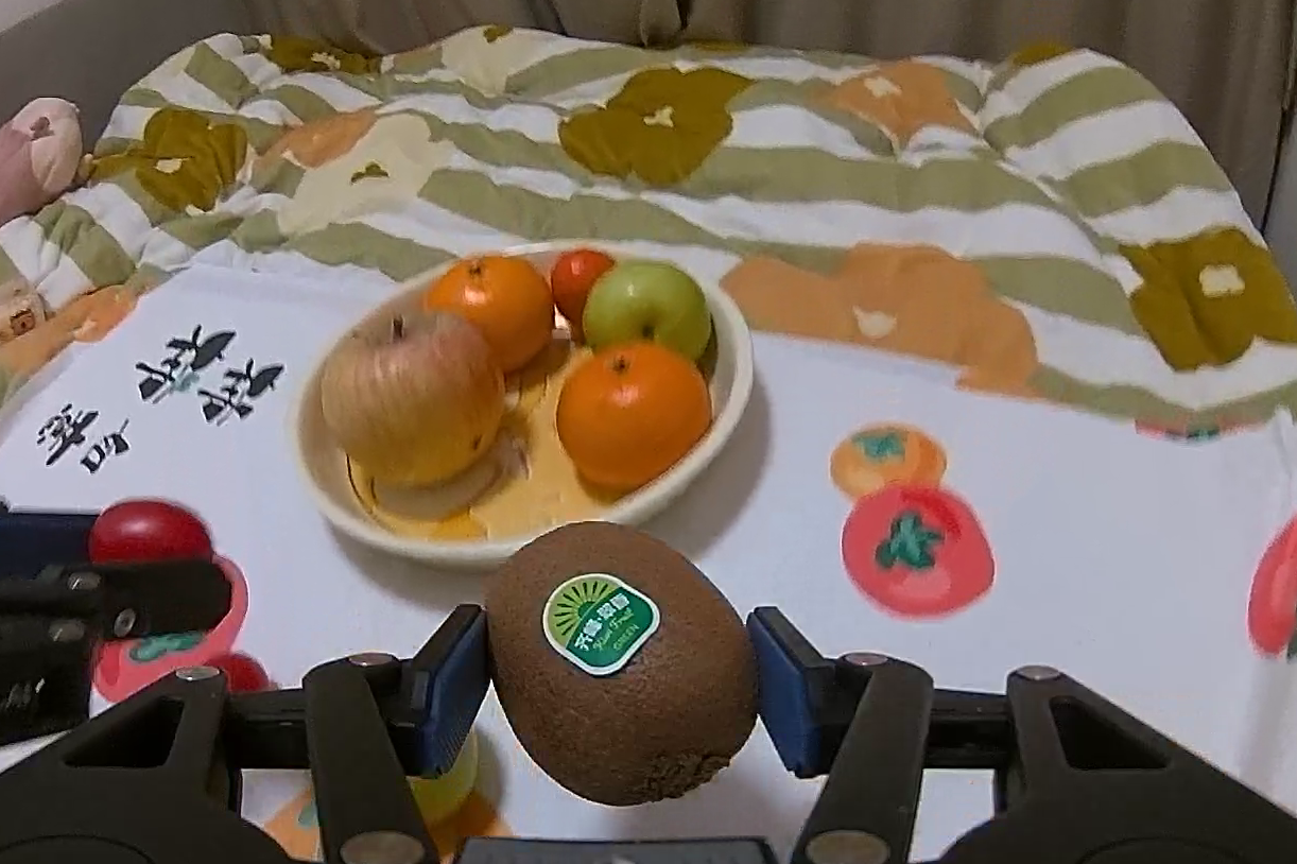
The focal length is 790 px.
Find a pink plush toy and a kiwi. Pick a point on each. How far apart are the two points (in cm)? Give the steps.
Pink plush toy: pixel (30, 158), depth ≈ 92.5 cm
Kiwi: pixel (643, 733), depth ≈ 11.7 cm
Gap in the image plane ≈ 101.6 cm
Depth gap = 92.5 − 11.7 = 80.8 cm
Total distance = √(gap in the image plane² + depth gap²) = √(101.6² + 80.8²) = 129.8 cm
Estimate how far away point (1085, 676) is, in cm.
22.4
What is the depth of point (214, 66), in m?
1.24
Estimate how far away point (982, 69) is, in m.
1.03
